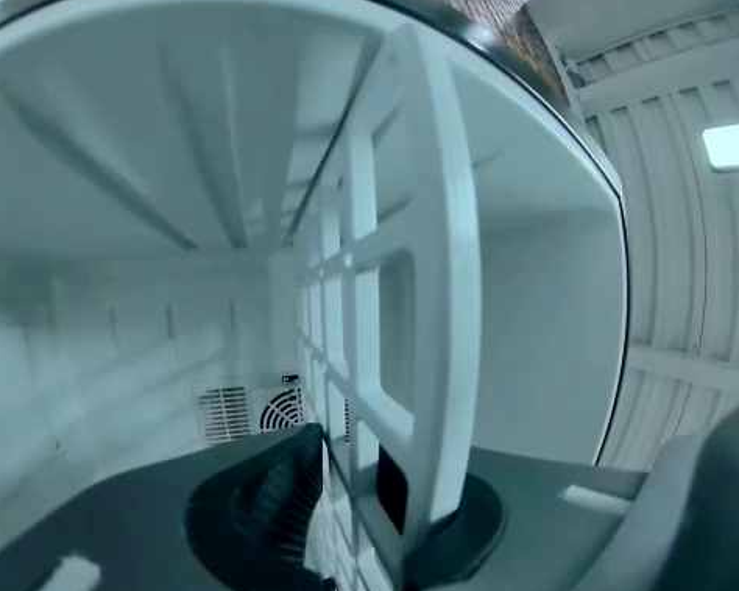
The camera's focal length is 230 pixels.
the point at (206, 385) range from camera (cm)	18.2
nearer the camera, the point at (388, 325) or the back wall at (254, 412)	back wall at (254, 412)
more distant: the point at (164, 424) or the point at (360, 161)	point at (164, 424)
